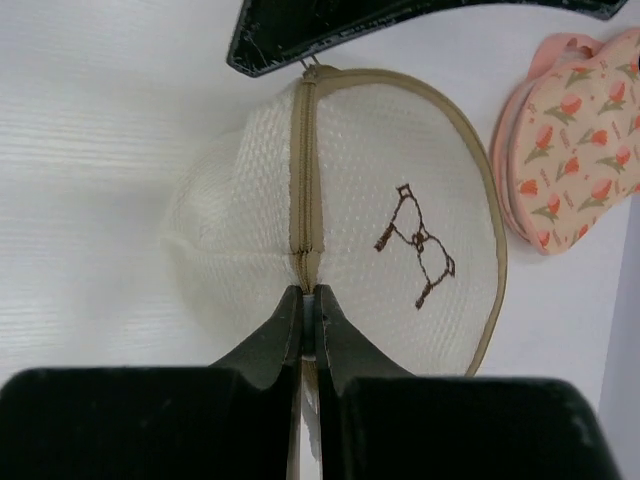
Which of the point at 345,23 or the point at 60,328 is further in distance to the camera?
the point at 60,328

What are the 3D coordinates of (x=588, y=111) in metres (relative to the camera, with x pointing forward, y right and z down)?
(0.401, 0.278, -0.137)

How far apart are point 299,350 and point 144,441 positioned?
0.204ft

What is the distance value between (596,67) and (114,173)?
0.470 metres

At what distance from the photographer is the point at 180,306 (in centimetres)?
28.2

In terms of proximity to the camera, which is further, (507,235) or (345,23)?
(507,235)

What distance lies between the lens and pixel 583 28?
425 millimetres

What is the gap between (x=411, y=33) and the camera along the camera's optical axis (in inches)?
13.11

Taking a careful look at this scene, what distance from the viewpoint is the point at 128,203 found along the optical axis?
0.259 metres

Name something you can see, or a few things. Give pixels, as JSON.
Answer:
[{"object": "domed white mesh laundry bag", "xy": [390, 220]}]

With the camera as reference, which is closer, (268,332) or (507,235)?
(268,332)

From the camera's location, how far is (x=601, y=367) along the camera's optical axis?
0.536m

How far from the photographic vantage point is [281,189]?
0.514 ft

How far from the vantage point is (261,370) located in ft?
0.241

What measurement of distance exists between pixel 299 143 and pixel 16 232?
0.197 metres

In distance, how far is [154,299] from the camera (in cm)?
27.4

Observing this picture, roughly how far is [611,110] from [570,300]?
224 mm

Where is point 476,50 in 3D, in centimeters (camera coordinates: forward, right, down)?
(36.5, 14.7, -18.2)
